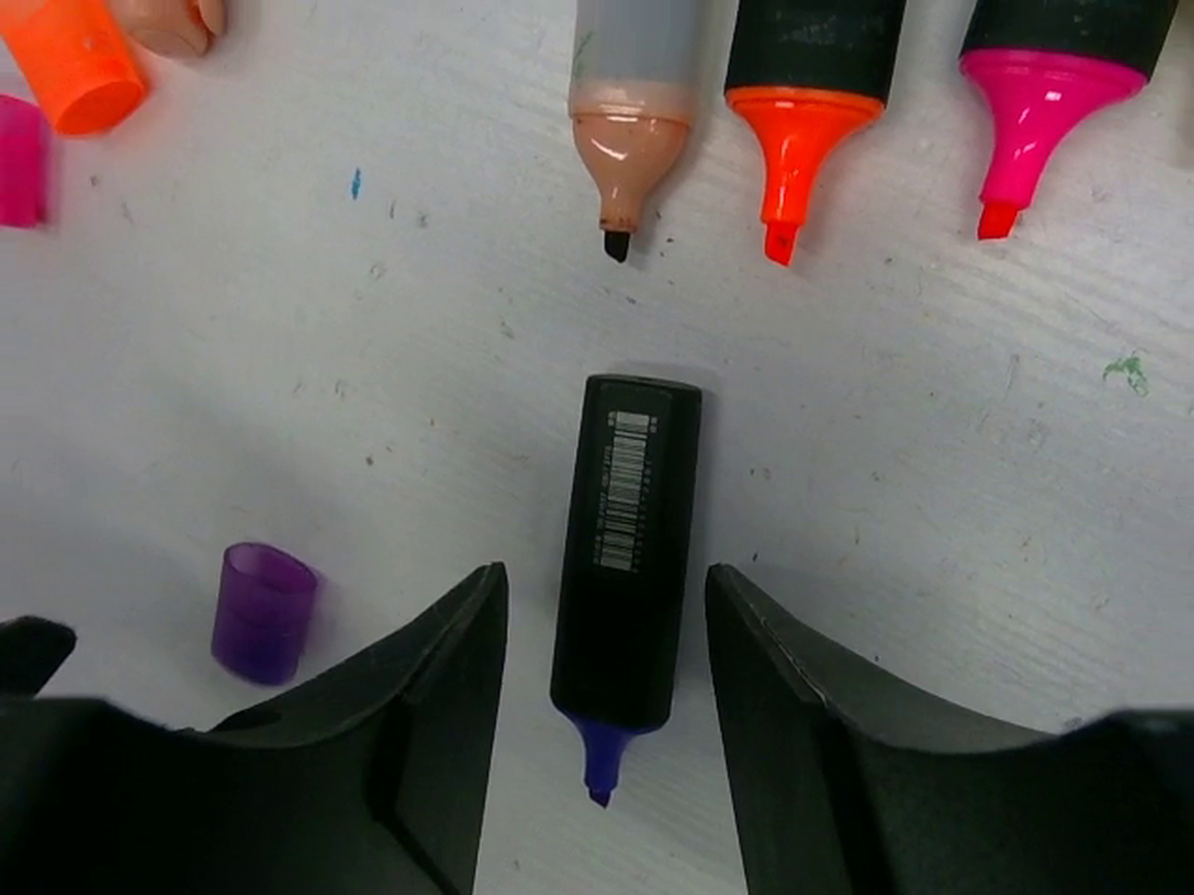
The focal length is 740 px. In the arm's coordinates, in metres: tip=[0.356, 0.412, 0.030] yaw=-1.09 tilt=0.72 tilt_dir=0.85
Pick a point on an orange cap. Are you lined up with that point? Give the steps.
Orange cap: at (68, 47)
Going straight down, the gripper lands at: (606, 545)
Gap right in the image ≈ -0.123 m
Gap up in the image ≈ 0.105 m
Image right, in the arm's axes = (cos(yaw), sin(yaw)) = (cos(-1.09), sin(-1.09)) = (0.462, -0.887)
Image up, in the arm's axes = (-sin(yaw), cos(yaw)) = (0.887, 0.462)
Move = gap right × image right + gap up × image up = -0.123 × (0.462, -0.887) + 0.105 × (0.887, 0.462) = (0.036, 0.158) m
Goal = tip + move = (0.356, 0.412) + (0.036, 0.158) = (0.392, 0.570) m
Distance to move = √(0.036² + 0.158²) = 0.162 m
Lined up (within 0.02 m)? 0.162 ≥ 0.02, so no
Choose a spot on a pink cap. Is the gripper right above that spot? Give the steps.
Pink cap: at (19, 209)
Going straight down, the gripper lands at: (606, 545)
Gap right in the image ≈ -0.158 m
Gap up in the image ≈ 0.072 m
Image right, in the arm's axes = (cos(yaw), sin(yaw)) = (cos(-1.09), sin(-1.09)) = (0.462, -0.887)
Image up, in the arm's axes = (-sin(yaw), cos(yaw)) = (0.887, 0.462)
Move = gap right × image right + gap up × image up = -0.158 × (0.462, -0.887) + 0.072 × (0.887, 0.462) = (-0.009, 0.173) m
Goal = tip + move = (0.356, 0.412) + (-0.009, 0.173) = (0.347, 0.585) m
Distance to move = √((-0.009)² + 0.173²) = 0.173 m
Lined up (within 0.02 m)? 0.173 ≥ 0.02, so no
